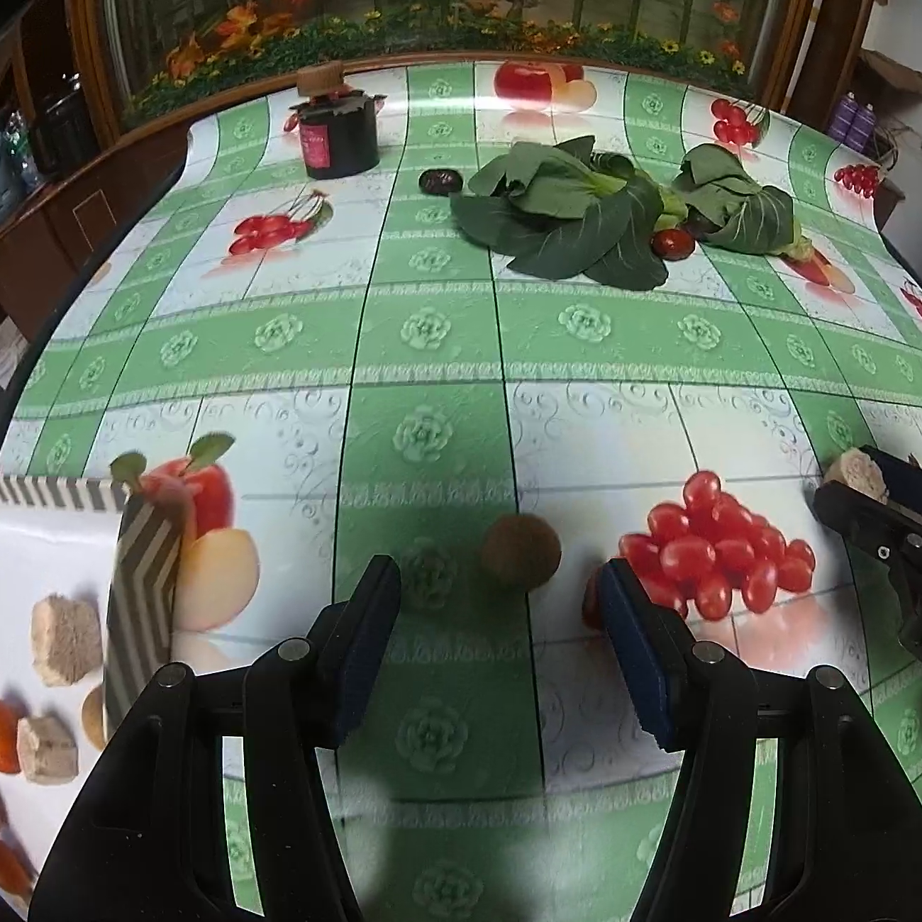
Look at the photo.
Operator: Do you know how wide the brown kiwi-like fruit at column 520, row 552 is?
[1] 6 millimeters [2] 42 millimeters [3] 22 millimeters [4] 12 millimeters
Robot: 3
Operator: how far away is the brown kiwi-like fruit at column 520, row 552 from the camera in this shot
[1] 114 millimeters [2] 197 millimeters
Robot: 1
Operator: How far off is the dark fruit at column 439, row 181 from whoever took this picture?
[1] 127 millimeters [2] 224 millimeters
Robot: 2
